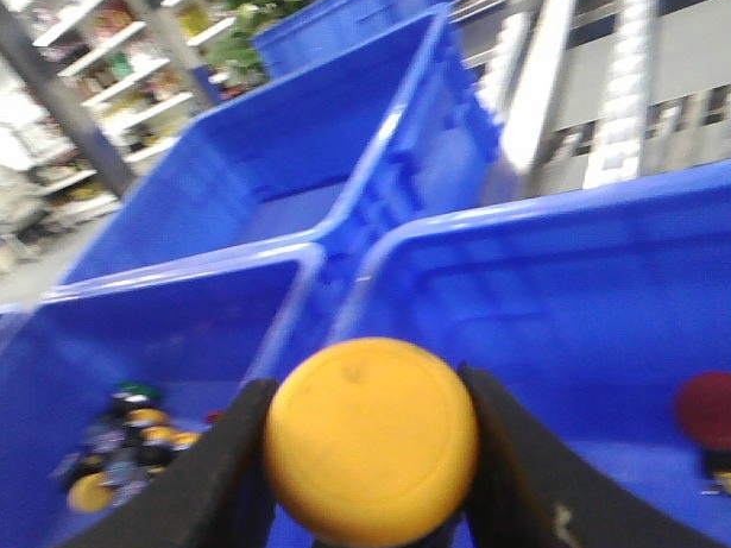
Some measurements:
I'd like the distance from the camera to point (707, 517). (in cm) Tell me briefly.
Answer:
That's 31.9 cm.
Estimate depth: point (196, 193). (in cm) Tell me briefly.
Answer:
Maybe 82.0 cm.
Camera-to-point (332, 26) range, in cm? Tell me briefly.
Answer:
Roughly 148.4 cm.
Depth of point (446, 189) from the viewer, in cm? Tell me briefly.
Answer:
Its depth is about 54.7 cm.
